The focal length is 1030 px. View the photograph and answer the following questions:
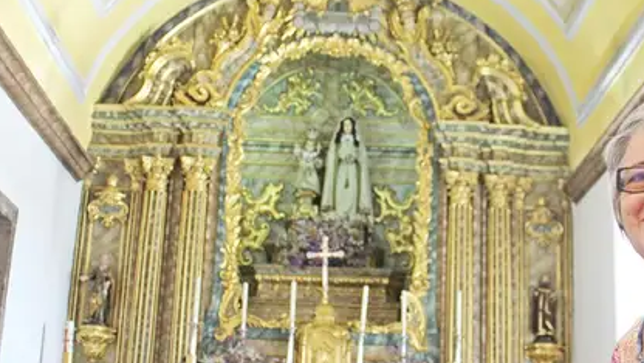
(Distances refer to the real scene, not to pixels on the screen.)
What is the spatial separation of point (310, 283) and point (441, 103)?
2.13 m

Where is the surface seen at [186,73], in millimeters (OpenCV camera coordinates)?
(-1277, -1017, 9905)

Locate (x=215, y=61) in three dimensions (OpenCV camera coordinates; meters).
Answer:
(-0.99, -1.13, 9.83)

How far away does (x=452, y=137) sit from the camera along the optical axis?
9.60 meters

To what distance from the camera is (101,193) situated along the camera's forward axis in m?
9.52

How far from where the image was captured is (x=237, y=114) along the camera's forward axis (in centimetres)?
973

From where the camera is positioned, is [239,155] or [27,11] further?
[239,155]

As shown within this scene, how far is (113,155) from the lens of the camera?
9643mm

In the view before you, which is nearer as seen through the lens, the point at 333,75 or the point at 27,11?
the point at 27,11

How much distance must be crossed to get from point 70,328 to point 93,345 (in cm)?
126

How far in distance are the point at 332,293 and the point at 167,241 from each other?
1563 millimetres

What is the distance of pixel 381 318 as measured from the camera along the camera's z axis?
9.29 metres

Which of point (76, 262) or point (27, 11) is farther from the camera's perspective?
point (76, 262)

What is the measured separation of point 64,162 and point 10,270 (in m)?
1.62

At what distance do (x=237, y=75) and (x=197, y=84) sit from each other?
38 cm

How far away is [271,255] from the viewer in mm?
9692

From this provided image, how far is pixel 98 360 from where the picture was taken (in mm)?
9070

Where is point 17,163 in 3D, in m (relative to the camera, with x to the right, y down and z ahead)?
(-2.24, -0.13, 7.76)

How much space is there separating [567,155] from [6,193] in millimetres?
5042

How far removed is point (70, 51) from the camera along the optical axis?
8.76 metres

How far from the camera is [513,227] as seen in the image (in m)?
9.47
